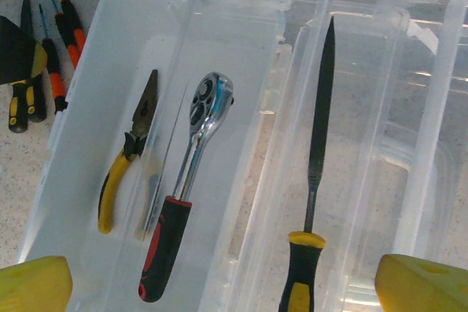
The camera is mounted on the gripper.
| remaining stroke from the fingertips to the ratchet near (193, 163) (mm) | 105 |
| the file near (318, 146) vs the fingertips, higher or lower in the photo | higher |
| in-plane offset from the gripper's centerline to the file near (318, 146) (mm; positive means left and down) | -48, -9 |
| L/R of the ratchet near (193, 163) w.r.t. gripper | left |
